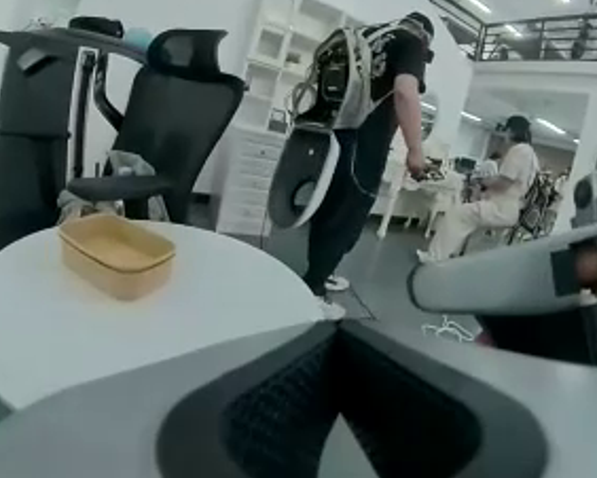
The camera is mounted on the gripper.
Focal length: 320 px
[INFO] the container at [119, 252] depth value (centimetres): 49.3
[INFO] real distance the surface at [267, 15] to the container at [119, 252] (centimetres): 229.6
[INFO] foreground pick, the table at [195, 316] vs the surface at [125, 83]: table at [195, 316]
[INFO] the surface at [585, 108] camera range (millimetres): 3368
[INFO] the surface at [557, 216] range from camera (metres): 3.515
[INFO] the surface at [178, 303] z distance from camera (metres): 0.450
